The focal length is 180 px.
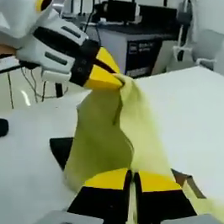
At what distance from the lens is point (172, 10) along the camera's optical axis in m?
2.702

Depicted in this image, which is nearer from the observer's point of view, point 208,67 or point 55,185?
point 55,185

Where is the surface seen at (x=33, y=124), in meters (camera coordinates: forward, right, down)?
(0.445, -0.208, 0.037)

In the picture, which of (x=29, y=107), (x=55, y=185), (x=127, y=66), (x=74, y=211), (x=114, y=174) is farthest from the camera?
(x=127, y=66)

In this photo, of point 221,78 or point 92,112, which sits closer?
point 92,112

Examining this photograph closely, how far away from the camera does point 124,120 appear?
19.0cm

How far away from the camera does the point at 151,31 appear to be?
2313 millimetres

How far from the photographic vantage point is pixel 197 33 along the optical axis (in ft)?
6.586

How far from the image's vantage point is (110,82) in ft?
0.674

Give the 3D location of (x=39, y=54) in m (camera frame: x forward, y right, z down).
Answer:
(0.172, -0.078, -0.059)

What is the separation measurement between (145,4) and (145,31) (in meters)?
1.789

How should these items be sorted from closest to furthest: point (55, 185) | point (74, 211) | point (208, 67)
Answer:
point (74, 211), point (55, 185), point (208, 67)

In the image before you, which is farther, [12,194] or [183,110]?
[183,110]

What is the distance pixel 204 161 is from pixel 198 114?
0.694ft

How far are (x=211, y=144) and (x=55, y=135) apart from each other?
390 mm

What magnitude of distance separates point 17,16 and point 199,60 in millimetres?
1895

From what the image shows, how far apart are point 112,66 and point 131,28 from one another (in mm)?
2585

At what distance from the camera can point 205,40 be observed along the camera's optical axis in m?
1.905

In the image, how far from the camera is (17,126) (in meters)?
0.426

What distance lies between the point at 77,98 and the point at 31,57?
16.22 inches

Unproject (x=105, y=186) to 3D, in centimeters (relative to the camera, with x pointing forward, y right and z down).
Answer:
(9.2, -0.4, 4.1)

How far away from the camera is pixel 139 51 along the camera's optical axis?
216.6 cm

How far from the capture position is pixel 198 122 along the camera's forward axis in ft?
1.598
